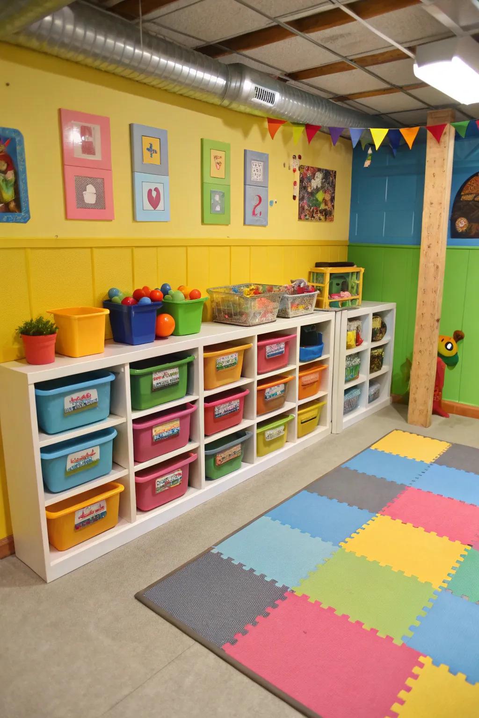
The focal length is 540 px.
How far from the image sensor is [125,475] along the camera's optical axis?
8.87 feet

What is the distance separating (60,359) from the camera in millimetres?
2529

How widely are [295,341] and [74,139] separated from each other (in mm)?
1881

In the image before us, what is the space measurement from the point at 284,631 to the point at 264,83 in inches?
120

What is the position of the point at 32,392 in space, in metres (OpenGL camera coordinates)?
(-0.87, -0.14, -2.27)

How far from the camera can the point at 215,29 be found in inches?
108

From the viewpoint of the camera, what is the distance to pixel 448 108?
13.0ft

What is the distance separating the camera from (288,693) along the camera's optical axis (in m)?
1.84

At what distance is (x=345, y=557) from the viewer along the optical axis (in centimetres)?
262

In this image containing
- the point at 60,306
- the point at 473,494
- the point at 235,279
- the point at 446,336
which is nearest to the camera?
the point at 60,306

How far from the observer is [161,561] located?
259 centimetres

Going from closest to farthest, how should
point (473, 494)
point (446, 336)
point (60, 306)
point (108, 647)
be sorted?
point (108, 647)
point (60, 306)
point (473, 494)
point (446, 336)

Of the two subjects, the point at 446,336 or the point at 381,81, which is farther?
the point at 446,336

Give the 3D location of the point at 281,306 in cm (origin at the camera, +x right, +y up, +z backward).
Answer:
(29, 37, -378)

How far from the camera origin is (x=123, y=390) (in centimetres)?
263

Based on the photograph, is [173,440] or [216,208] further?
[216,208]

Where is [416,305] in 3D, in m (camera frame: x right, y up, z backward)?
(1.57, 0.48, -4.75)

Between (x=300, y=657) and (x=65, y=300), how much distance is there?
1.97 metres

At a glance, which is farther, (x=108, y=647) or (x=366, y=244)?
(x=366, y=244)

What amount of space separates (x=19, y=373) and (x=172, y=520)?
3.97 ft

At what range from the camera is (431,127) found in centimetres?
387

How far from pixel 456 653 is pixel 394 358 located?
3.34m

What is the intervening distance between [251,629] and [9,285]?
185cm
